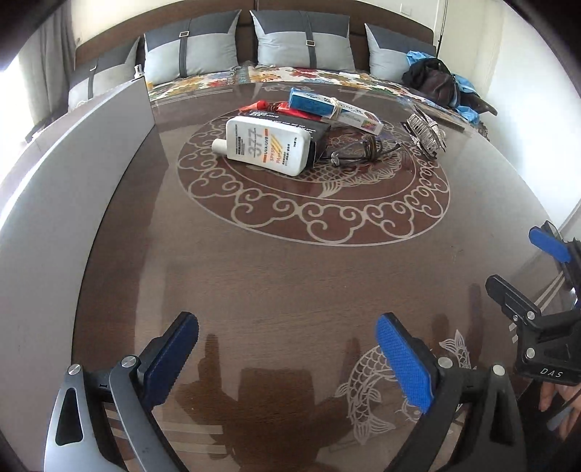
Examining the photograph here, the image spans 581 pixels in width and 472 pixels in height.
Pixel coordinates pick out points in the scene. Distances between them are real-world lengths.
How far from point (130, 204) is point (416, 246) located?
0.926 feet

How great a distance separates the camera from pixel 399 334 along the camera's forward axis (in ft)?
0.286

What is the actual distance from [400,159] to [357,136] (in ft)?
0.234

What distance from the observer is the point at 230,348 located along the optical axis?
0.411 ft

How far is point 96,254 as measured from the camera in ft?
0.513

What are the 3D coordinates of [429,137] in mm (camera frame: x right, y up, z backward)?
(216, 172, -252)

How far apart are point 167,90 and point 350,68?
3.268 ft

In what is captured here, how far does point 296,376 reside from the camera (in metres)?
0.117

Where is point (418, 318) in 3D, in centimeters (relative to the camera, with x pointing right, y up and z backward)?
(9.7, -4.8, -13.7)

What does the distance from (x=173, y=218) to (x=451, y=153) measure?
452 mm

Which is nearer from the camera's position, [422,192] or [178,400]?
[178,400]

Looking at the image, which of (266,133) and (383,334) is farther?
(266,133)

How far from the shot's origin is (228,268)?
156mm

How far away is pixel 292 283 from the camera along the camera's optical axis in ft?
0.495

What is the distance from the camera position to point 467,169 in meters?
0.272

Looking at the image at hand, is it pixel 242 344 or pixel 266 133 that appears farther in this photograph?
pixel 266 133

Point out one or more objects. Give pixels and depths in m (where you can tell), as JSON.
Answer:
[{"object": "grey board", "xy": [72, 174]}, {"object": "glossy brown table", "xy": [290, 276], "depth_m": 0.154}, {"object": "dark bag", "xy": [435, 82]}, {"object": "black box", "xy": [316, 133], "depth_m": 0.203}, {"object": "red packet", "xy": [261, 106]}, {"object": "blue-and-white carton", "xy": [336, 107], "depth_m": 0.256}]

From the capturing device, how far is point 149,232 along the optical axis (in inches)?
6.75
